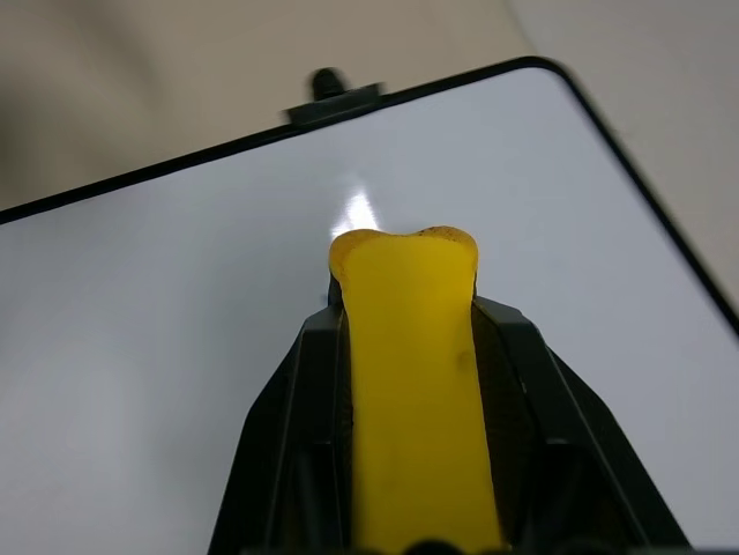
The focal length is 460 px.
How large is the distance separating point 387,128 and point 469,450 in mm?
101

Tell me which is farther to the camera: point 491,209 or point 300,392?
point 491,209

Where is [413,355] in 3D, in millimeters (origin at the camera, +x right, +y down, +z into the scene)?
(10, 15, 88)

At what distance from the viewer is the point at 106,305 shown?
0.124 m

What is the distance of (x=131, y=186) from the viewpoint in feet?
0.453

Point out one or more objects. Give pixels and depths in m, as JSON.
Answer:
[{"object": "yellow eraser", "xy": [411, 380], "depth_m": 0.085}]

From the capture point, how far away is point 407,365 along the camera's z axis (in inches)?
3.40

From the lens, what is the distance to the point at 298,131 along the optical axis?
0.146m

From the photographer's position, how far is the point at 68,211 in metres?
0.135

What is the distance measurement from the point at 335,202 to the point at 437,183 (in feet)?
0.102

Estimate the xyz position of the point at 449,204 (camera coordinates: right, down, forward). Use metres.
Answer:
(0.025, -0.022, 0.135)

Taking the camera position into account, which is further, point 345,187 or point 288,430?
point 345,187

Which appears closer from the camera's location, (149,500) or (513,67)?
(149,500)

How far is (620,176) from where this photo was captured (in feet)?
0.449

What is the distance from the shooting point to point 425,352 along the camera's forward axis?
0.289ft

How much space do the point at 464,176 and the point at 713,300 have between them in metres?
0.076

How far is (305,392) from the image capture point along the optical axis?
0.223ft

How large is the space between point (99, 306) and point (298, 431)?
0.295 feet
